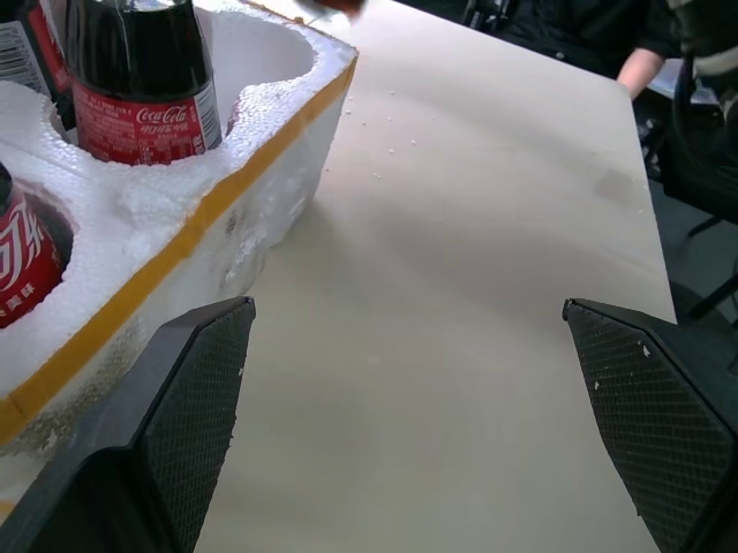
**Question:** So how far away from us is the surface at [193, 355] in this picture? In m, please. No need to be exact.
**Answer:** 0.07

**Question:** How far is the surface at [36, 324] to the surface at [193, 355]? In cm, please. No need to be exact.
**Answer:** 7

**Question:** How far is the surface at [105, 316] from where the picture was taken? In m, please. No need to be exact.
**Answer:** 0.13

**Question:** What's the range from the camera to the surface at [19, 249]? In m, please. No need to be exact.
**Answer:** 0.12

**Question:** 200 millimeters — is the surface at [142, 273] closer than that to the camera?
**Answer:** yes

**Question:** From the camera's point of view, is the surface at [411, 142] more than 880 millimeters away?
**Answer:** no

